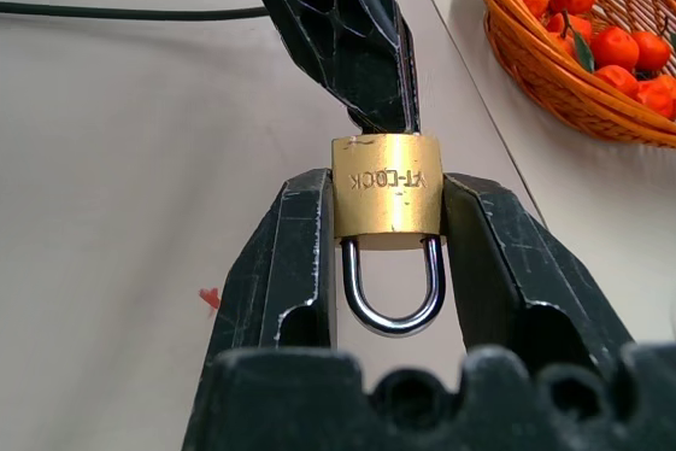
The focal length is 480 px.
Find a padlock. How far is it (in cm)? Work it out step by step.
Position in the image: (388, 176)
Edge pixels: (387, 134), (389, 335)
Span in the image = √((389 - 387)² + (335 - 134)²) = 201 px
Physical span ≈ 4.0 cm
Depth = focal length · physical span / span in the image = 480 · 4.0 / 201 = 9.6 cm
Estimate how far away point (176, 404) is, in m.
0.179
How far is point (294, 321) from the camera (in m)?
0.063
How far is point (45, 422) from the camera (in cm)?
16.1
